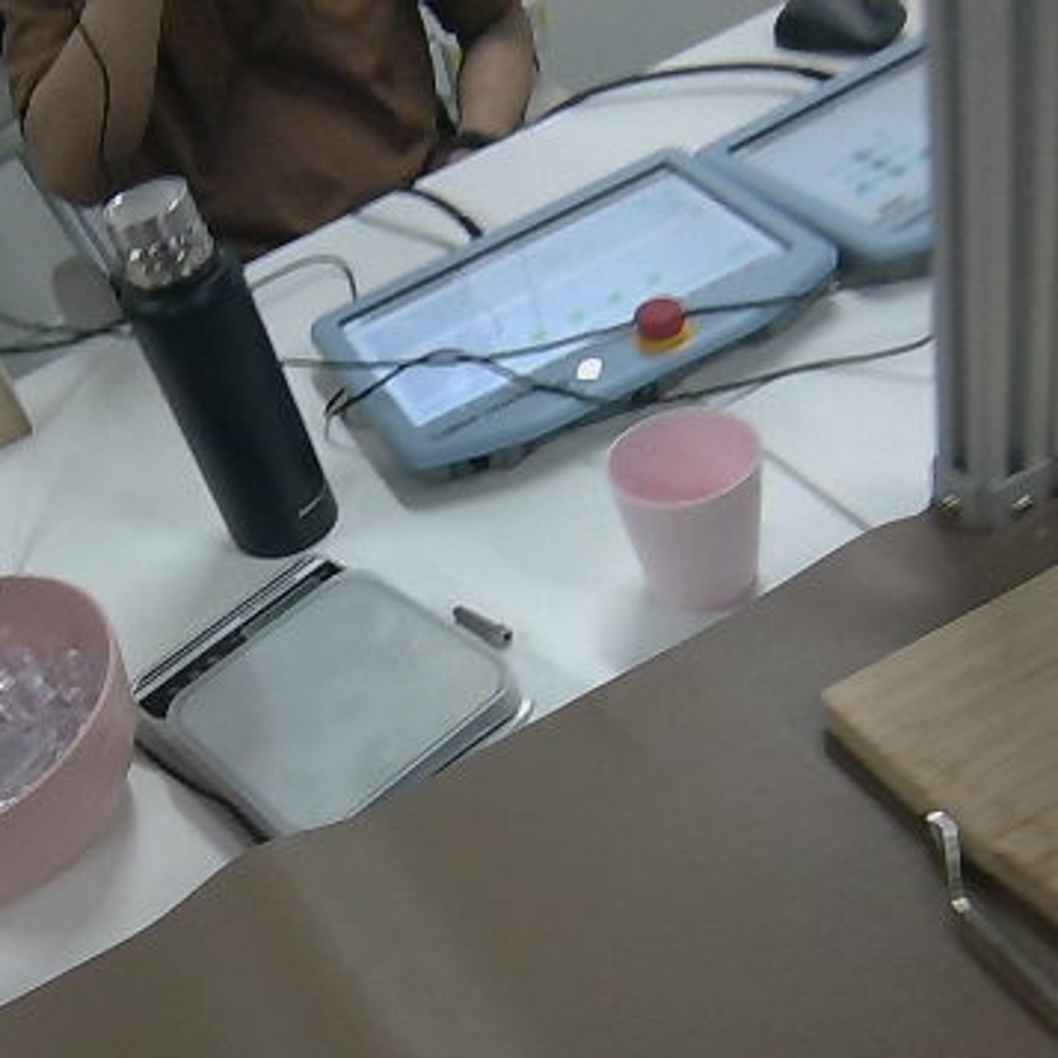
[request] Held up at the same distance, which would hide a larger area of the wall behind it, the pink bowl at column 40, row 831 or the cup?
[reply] the pink bowl
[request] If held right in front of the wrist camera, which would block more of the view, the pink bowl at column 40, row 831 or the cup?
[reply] the pink bowl
